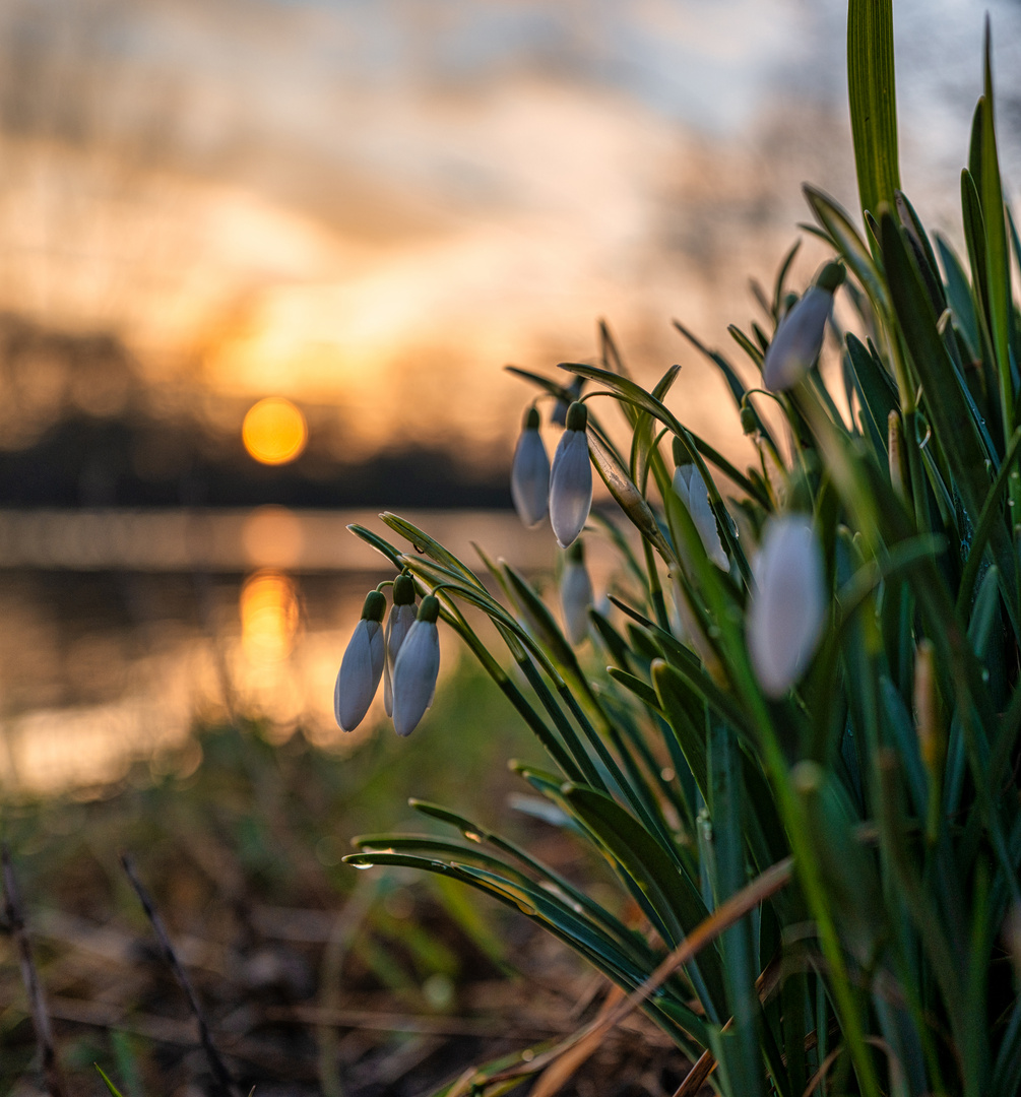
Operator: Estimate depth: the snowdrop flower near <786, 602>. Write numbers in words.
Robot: fourteen centimetres
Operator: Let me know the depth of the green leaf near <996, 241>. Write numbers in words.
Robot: twenty centimetres
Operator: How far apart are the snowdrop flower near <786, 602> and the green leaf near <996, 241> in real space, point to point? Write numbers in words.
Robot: ten centimetres
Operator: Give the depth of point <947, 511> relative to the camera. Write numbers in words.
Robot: twenty-one centimetres
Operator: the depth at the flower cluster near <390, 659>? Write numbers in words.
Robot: twenty-two centimetres
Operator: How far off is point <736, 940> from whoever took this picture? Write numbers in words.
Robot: eighteen centimetres
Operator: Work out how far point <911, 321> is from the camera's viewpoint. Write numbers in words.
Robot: eighteen centimetres
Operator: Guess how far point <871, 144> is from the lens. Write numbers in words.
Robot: twenty-one centimetres
